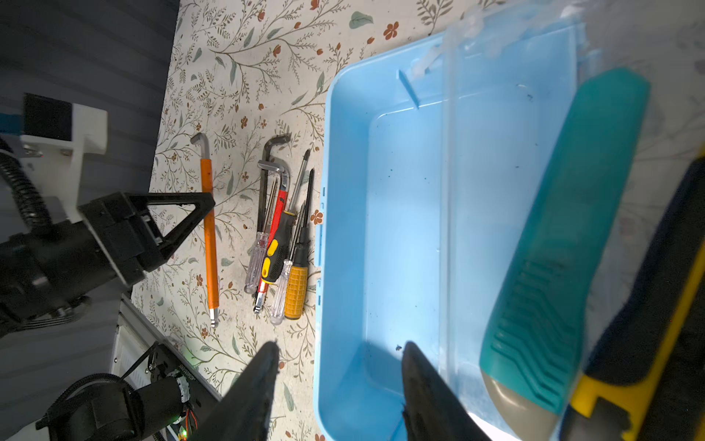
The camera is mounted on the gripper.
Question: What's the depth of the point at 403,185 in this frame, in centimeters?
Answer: approx. 23.6 cm

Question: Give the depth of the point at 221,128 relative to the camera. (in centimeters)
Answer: approx. 40.6 cm

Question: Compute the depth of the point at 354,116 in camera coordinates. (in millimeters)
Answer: approx. 231 mm

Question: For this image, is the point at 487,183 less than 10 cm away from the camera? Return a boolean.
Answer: false

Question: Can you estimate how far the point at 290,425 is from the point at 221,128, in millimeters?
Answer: approx. 406 mm

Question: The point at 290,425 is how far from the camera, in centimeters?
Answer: approx. 28.9 cm

